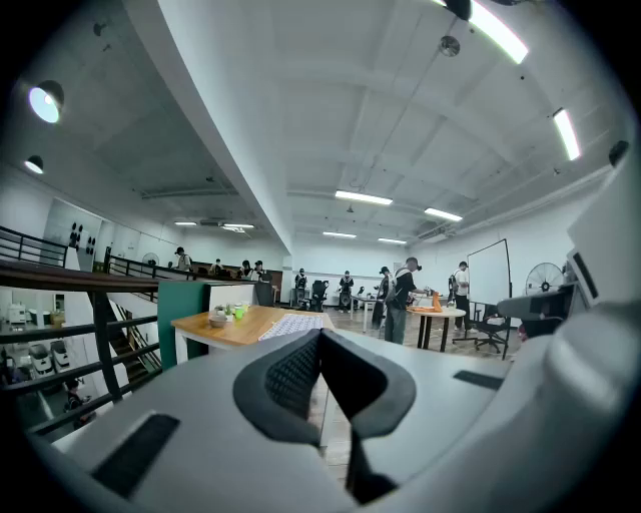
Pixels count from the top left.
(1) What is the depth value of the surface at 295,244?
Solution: 6.04 m
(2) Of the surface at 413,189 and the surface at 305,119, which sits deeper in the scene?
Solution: the surface at 413,189
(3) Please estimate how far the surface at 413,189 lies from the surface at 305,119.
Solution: 3.20 m
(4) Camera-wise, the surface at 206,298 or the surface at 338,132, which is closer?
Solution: the surface at 206,298
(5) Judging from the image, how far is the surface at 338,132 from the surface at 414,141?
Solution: 1.49 m
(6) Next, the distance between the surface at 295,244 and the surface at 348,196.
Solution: 3.53 m
